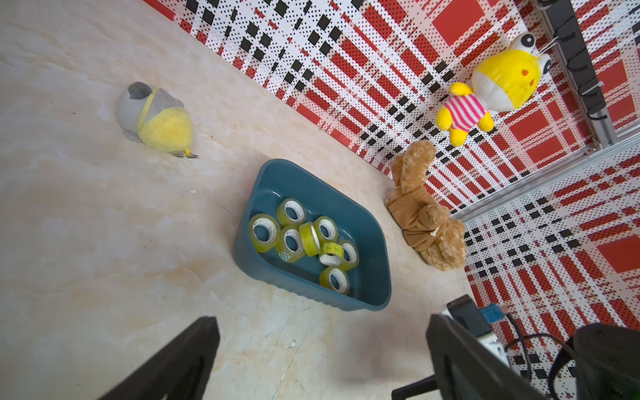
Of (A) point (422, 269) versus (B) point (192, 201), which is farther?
(A) point (422, 269)

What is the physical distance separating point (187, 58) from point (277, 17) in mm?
193

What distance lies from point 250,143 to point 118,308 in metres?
0.279

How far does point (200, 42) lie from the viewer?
45.7cm

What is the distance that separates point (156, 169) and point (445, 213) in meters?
0.511

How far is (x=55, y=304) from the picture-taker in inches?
7.23

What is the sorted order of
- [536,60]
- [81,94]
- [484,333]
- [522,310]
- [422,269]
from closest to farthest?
[484,333] → [81,94] → [536,60] → [422,269] → [522,310]

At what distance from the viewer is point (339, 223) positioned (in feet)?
1.423

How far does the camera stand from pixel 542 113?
58.2 cm

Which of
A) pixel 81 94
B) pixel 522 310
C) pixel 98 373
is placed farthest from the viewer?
pixel 522 310

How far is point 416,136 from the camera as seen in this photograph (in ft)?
2.165

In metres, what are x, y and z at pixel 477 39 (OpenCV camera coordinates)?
(0.329, -0.314, 0.471)

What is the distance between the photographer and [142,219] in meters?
0.248

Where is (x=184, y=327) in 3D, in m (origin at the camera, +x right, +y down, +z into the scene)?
(-0.134, 0.118, 0.227)

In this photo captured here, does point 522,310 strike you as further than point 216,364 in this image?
Yes

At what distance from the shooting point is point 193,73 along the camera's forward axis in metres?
0.402

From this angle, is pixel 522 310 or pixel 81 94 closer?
pixel 81 94

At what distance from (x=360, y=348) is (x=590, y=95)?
69.7 centimetres

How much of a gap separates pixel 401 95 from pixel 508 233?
56.9 centimetres

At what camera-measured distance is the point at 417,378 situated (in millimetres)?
387

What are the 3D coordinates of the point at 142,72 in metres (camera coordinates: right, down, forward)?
(-0.261, -0.175, 0.336)

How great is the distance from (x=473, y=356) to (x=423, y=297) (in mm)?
509

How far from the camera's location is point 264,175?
0.334 m
